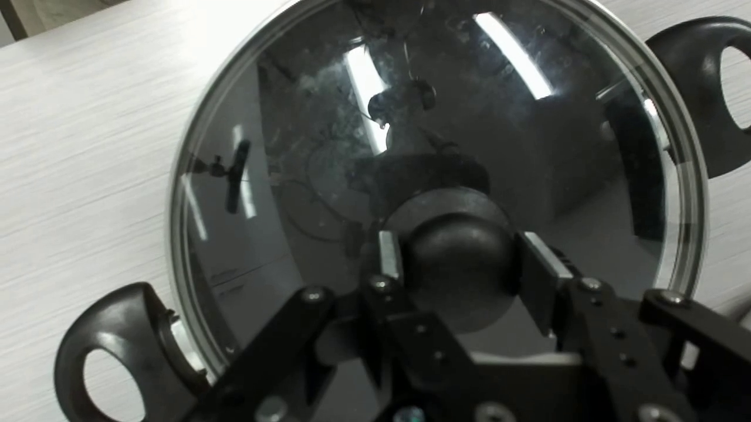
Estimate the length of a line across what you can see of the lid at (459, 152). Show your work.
Physical span: about 24.8 cm
Edges: (171, 200), (685, 116)
Apparent span = sqrt((685 - 171)^2 + (200 - 116)^2) = 521 px
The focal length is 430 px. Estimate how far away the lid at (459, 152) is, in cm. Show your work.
Distance = focal length * physical span / apparent span = 430 * 24.8 / 521 = 20.5 cm
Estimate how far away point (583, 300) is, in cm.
11.7
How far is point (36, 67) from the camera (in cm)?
28.4
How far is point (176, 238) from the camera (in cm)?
21.2
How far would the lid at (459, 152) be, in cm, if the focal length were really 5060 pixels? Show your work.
Distance = focal length * physical span / apparent span = 5060 * 24.8 / 521 = 240.9 cm
